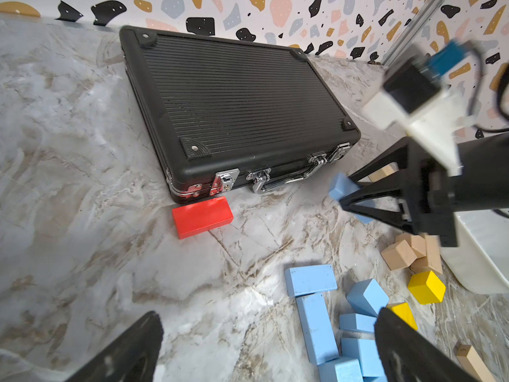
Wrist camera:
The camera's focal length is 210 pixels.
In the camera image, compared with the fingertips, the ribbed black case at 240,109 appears higher.
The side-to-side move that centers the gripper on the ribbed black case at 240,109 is 3.4cm to the left.
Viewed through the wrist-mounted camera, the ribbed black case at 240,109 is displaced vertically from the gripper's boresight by 6.0cm up.
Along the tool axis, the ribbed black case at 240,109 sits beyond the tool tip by 21.9cm.
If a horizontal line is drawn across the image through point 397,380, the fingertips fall above it.
